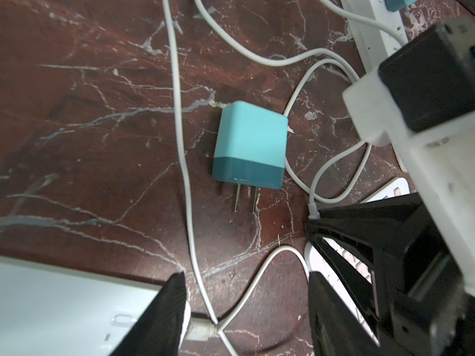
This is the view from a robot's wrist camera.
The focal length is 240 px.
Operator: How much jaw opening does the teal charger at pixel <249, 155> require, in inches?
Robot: 1.7
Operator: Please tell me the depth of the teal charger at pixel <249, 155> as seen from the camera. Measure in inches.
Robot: 5.3
